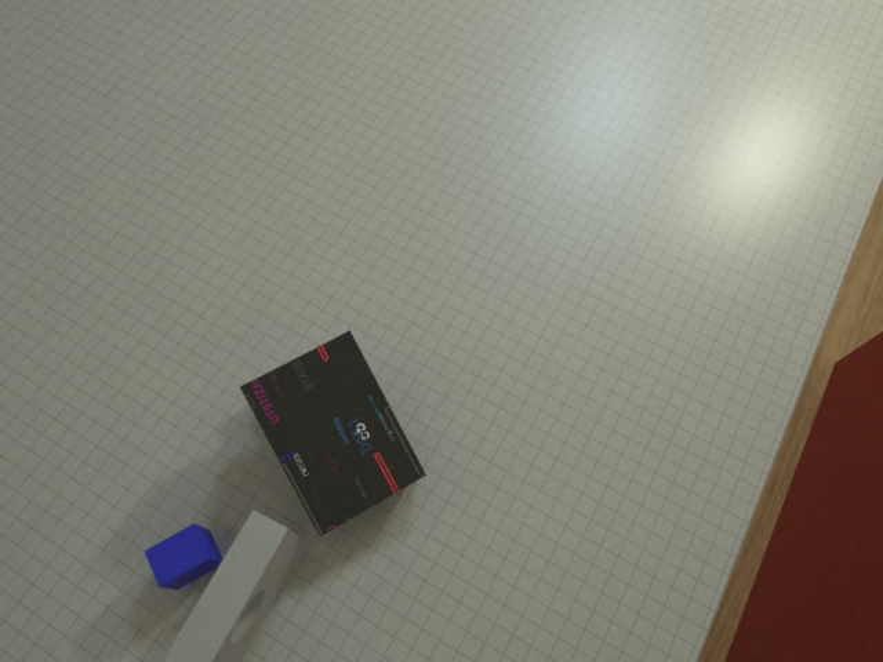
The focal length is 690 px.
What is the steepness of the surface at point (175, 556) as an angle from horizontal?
around 0 deg

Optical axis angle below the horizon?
around 66 deg

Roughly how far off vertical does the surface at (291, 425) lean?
around 67 deg

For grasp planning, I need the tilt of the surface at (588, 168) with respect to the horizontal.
around 0 deg

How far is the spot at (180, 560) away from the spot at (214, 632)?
around 6.0 cm

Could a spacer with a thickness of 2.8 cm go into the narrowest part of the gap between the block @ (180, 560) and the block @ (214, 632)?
no

